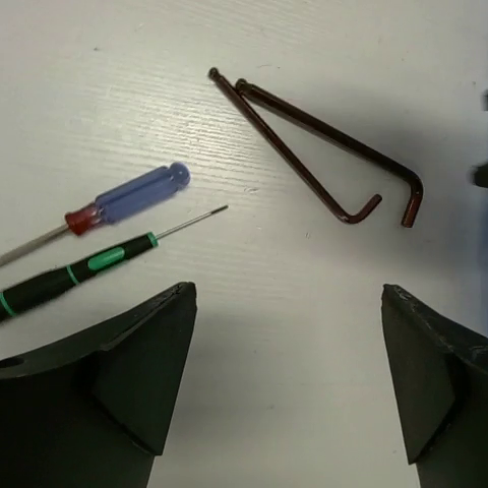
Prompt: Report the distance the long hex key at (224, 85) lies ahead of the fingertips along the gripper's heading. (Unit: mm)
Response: 161 millimetres in the pointing direction.

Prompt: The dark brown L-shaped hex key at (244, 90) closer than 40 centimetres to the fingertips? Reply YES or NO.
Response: YES.

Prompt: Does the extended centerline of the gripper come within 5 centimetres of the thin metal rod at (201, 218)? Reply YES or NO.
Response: NO.

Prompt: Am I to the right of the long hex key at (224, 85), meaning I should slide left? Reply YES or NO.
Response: YES.

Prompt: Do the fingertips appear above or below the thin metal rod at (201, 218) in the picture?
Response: In the picture, the fingertips are below the thin metal rod at (201, 218).

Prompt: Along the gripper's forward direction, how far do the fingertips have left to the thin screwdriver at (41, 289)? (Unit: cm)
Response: 4 centimetres more.

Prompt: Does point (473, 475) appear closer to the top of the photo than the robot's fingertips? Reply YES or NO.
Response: NO.

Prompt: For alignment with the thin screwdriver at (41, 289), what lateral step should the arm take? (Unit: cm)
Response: Should be 14 centimetres left.

